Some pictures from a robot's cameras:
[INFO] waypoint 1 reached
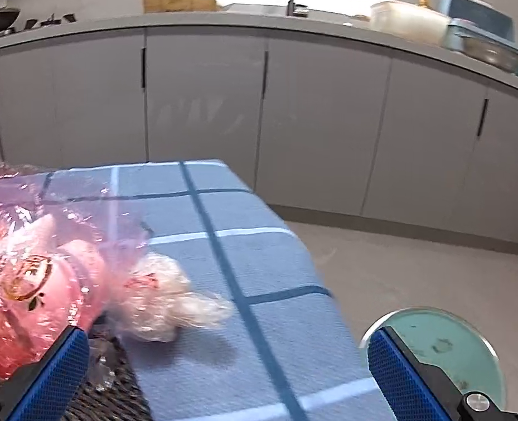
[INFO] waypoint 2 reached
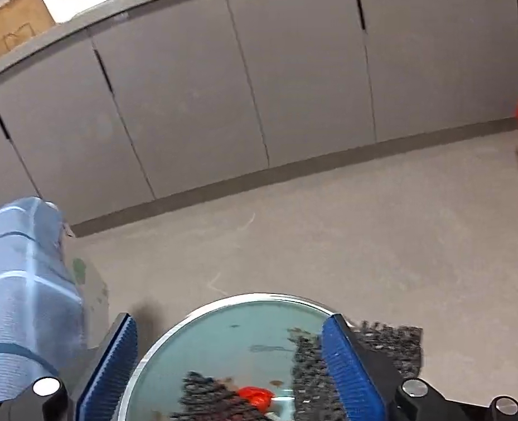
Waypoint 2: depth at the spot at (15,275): 26.3 cm
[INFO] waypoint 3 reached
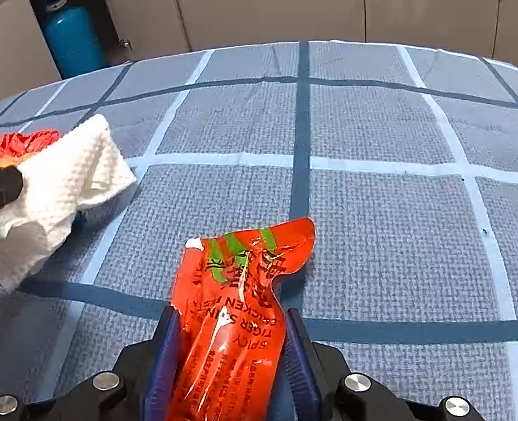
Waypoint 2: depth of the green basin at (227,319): 30.0 cm
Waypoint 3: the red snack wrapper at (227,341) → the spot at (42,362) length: 10.1 cm
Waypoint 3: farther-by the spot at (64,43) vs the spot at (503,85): 112.5 cm
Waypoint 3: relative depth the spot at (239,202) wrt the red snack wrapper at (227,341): 8.2 cm
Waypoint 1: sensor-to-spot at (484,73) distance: 98.4 cm
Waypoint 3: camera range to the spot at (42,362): 13.1 cm
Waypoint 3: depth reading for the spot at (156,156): 22.9 cm
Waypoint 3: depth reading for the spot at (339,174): 19.7 cm
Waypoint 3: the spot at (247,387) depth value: 10.2 cm
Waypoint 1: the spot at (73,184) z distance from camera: 44.0 cm
